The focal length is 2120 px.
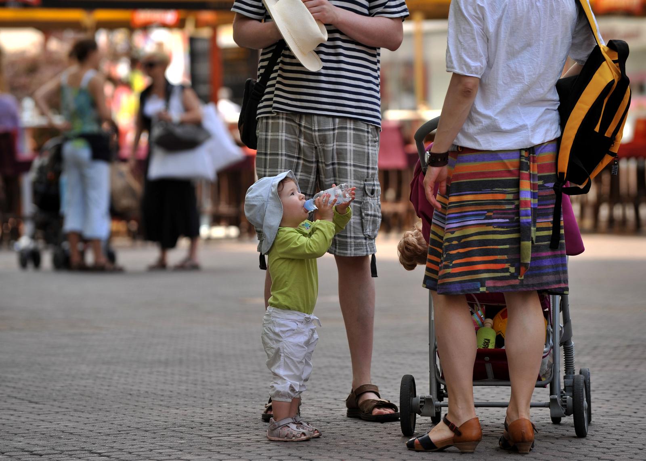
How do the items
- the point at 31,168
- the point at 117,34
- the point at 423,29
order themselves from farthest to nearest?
1. the point at 117,34
2. the point at 423,29
3. the point at 31,168

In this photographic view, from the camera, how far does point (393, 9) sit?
25.4 feet

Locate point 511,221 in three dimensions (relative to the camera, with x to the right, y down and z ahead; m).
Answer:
(0.56, -0.03, 6.32)

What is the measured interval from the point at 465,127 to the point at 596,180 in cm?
2141

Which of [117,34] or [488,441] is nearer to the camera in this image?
[488,441]

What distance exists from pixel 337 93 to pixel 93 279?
1102cm

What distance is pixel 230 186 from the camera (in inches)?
1145

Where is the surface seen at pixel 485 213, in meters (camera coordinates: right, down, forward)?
(0.48, -0.05, 6.34)

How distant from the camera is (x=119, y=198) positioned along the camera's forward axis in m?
21.0

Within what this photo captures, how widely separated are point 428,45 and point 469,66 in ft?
109

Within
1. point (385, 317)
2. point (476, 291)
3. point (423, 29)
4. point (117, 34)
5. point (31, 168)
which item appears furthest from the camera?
point (117, 34)

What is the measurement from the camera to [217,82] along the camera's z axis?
1501 inches

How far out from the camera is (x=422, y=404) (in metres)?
6.87

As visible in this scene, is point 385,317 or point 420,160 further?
point 385,317

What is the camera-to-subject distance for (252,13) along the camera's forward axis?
7727 millimetres

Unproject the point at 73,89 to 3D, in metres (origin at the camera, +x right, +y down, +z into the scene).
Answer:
(-2.24, -1.27, 19.06)

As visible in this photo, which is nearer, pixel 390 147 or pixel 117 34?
pixel 390 147

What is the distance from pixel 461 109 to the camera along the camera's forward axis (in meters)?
6.34

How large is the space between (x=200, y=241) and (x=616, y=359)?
20674mm

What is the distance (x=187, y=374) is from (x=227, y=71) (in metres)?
32.1

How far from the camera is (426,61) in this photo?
39.8 metres

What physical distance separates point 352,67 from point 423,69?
1277 inches

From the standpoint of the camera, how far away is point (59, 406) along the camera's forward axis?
7883 mm
